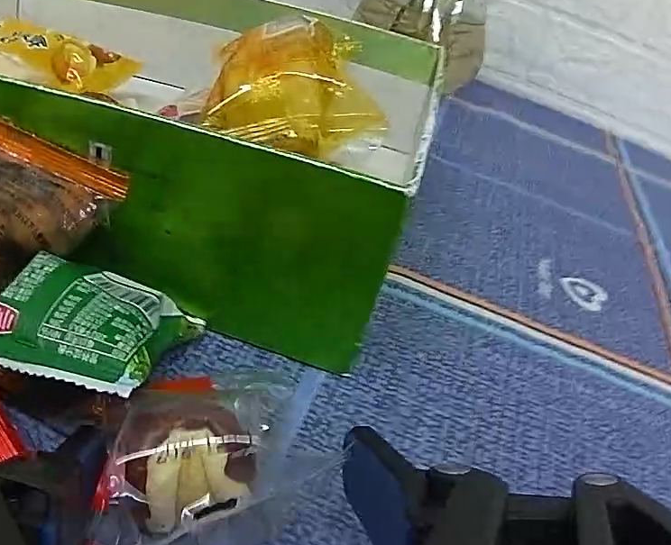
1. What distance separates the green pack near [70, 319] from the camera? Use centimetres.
16.0 cm.
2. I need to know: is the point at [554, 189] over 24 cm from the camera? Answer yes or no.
Yes.
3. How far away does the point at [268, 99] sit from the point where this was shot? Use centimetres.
24.2 cm.
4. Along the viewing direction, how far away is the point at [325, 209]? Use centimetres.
18.9 cm.
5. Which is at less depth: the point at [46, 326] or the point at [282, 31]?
The point at [46, 326].
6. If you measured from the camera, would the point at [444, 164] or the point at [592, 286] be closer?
The point at [592, 286].
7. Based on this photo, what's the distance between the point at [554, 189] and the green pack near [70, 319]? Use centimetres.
34.1 cm.
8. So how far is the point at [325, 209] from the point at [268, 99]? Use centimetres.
7.3 cm.
